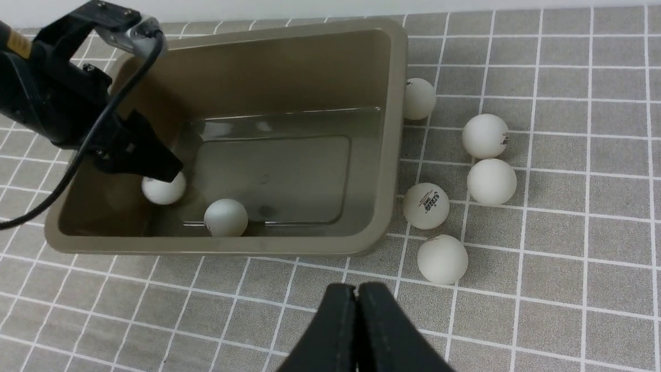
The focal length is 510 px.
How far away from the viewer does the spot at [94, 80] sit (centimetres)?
39.8cm from the camera.

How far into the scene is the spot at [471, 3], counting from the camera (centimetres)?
55.4cm from the camera.

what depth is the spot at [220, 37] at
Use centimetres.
It's 50.6cm away.

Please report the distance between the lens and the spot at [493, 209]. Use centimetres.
44.5cm.

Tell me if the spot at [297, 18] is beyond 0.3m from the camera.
yes

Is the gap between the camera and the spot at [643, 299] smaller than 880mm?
yes

